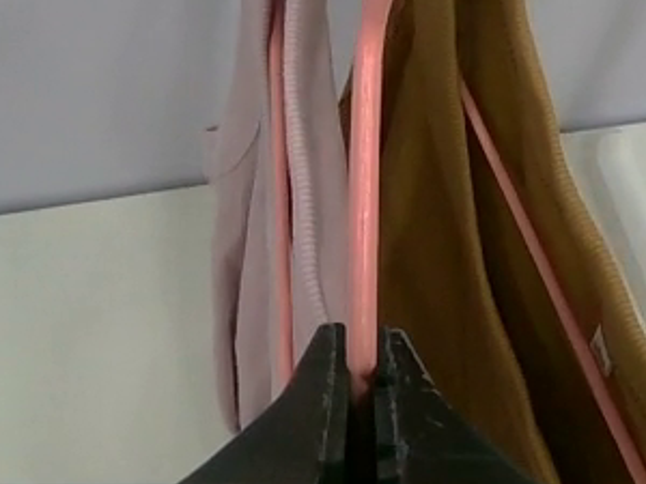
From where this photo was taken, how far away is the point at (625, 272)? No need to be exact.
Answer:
58 cm
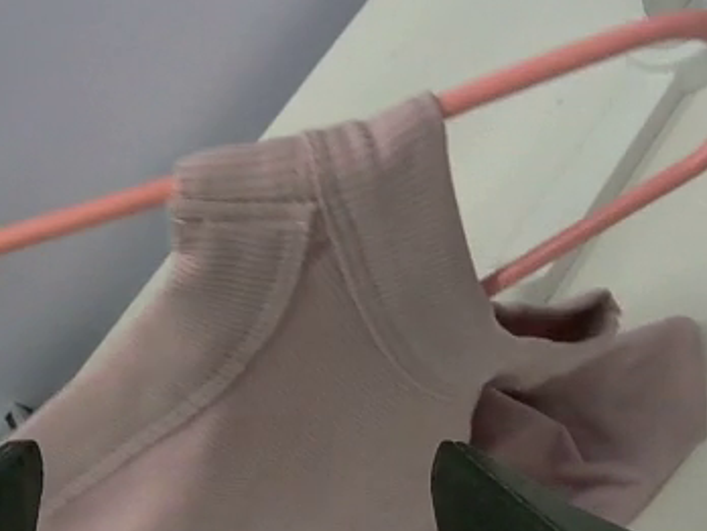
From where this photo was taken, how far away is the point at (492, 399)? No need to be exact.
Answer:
41 cm
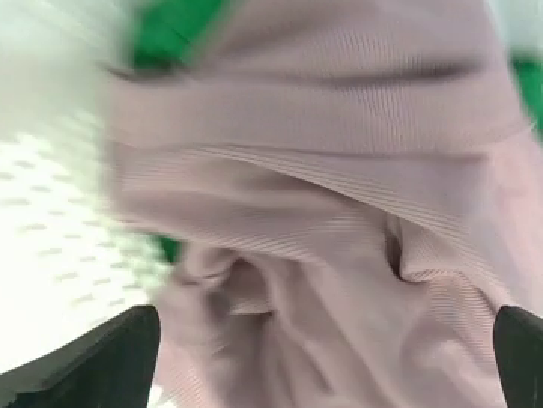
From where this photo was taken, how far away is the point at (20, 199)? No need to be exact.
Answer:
32 cm
